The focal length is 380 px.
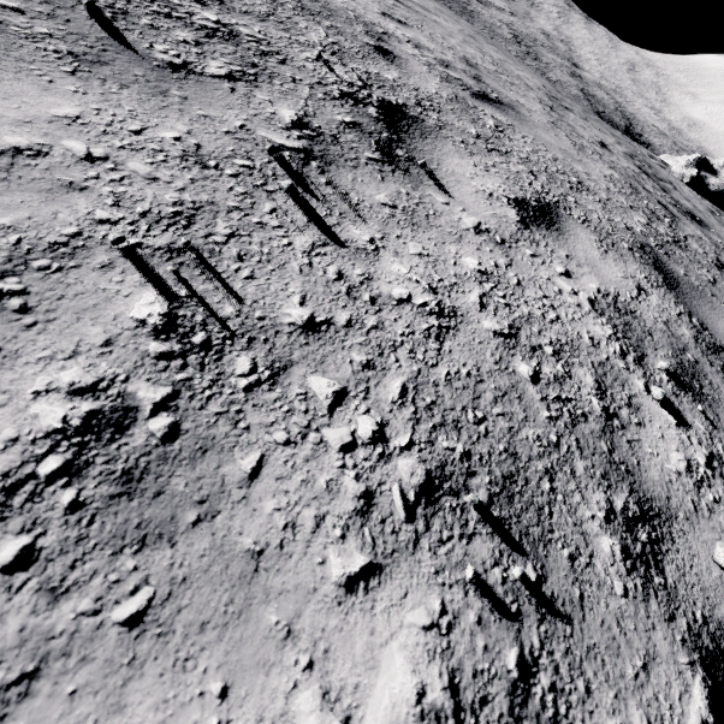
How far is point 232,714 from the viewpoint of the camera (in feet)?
1.71

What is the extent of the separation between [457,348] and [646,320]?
1.44 metres

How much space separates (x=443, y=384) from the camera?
1091 mm

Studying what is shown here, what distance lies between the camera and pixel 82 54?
4.33ft

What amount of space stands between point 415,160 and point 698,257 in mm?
3404

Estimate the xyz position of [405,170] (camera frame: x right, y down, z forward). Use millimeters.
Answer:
(218, -955, 1925)

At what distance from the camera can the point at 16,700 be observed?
0.46m

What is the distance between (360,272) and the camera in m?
1.25

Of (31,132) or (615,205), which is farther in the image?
(615,205)

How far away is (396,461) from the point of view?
2.86 feet

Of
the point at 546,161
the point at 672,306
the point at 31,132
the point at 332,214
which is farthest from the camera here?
the point at 546,161

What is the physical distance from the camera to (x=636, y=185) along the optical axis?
499 centimetres

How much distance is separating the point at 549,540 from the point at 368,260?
0.97m

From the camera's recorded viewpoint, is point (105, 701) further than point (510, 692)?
No

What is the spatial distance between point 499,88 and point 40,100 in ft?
17.8

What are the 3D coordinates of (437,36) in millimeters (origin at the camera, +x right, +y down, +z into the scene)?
(1073, -4653, 5540)

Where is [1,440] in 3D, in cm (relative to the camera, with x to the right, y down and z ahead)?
(-56, 12, 60)

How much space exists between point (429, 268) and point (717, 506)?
1250mm

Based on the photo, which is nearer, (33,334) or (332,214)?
(33,334)

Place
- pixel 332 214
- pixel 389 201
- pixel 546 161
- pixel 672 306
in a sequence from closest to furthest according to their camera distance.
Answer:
1. pixel 332 214
2. pixel 389 201
3. pixel 672 306
4. pixel 546 161

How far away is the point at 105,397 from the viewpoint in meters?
0.70

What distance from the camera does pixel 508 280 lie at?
5.40ft

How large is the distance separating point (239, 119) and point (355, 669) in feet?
5.80
